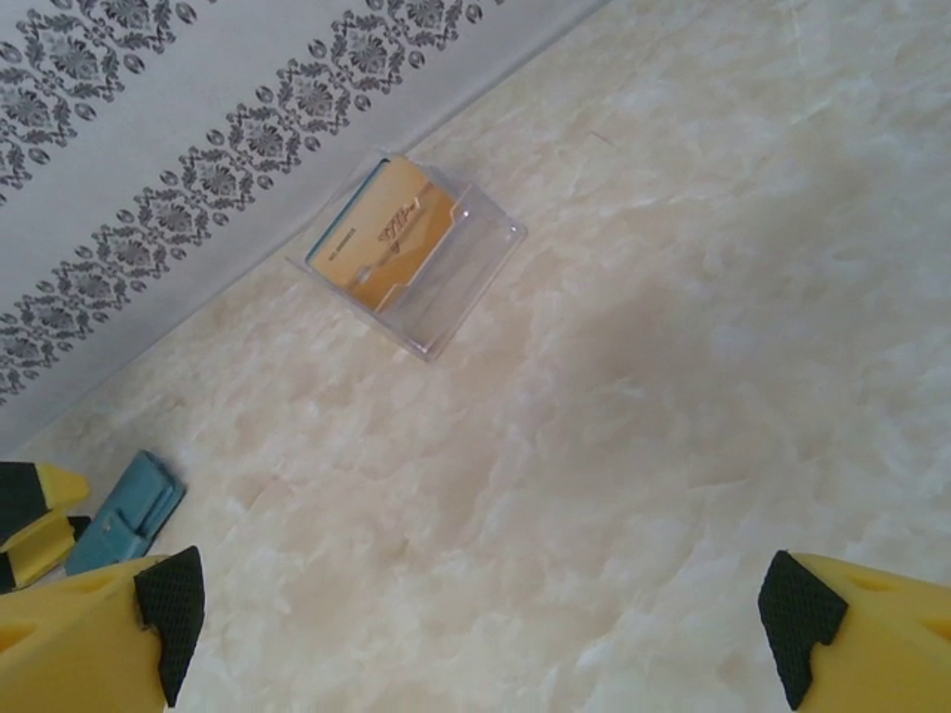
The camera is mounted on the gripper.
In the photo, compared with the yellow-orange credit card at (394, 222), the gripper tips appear lower.
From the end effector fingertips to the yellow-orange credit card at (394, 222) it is 31.4 centimeters.
